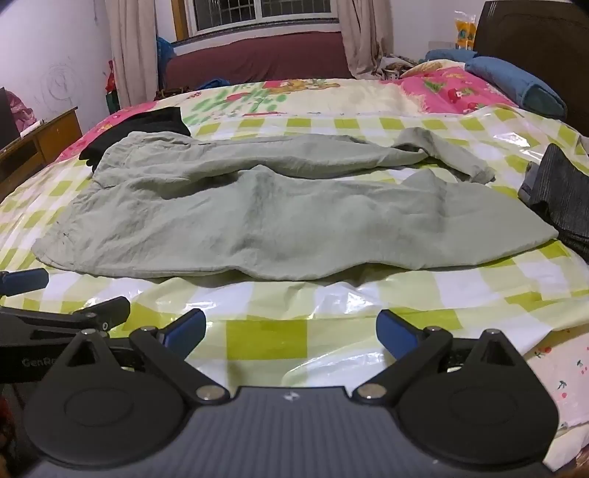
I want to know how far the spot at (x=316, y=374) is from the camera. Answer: 6.6 in.
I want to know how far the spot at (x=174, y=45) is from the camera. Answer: 72.0 in.
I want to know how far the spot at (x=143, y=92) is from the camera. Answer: 75.6 in.
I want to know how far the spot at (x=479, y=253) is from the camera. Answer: 9.3 in.
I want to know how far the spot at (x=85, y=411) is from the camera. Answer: 1.5 in.
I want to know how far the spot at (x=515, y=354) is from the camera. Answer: 2.4 in.
